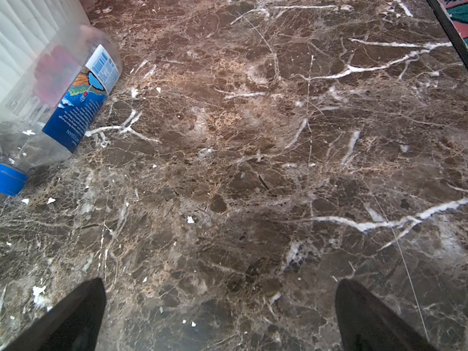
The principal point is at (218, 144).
Give me the signed offset of the blue-capped bottle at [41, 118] from the camera along each of the axes x forward, y left, z up, in cm.
(22.1, 16.3, 3.3)
